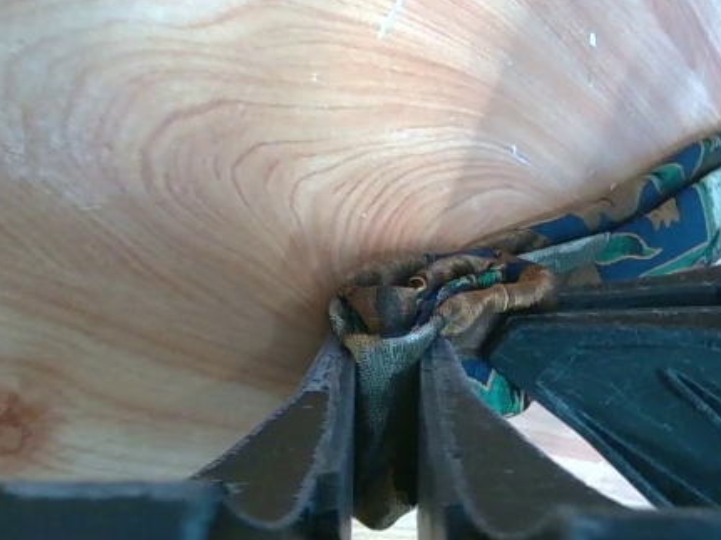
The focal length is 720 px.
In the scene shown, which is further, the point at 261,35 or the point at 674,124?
the point at 674,124

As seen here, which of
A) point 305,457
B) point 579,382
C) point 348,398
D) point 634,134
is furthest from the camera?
point 634,134

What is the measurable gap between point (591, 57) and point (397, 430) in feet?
0.387

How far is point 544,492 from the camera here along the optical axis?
7.4 centimetres

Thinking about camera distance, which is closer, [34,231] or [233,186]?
[34,231]

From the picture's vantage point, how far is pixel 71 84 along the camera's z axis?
0.103m

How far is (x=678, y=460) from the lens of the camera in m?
0.154

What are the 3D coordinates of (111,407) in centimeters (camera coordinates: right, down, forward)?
(-4.1, 2.3, 12.1)

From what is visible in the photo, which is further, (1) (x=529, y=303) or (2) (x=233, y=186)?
(1) (x=529, y=303)

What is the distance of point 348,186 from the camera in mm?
143

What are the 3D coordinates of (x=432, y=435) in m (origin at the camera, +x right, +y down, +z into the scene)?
(0.010, 0.022, 0.095)

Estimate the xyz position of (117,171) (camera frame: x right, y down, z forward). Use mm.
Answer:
(-37, -15, 111)

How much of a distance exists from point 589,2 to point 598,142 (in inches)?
1.57

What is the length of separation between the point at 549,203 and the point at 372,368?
0.302ft

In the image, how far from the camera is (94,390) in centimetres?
11.8

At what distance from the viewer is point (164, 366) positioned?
4.97 inches

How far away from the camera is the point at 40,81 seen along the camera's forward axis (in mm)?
100

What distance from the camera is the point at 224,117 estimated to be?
0.121 meters

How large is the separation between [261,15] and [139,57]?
0.023m

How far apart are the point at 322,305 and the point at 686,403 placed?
0.258 ft

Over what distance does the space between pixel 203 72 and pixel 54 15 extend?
2.4 centimetres

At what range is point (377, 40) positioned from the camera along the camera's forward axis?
0.138 meters

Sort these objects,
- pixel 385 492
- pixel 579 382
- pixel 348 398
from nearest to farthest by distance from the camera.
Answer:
pixel 348 398, pixel 385 492, pixel 579 382
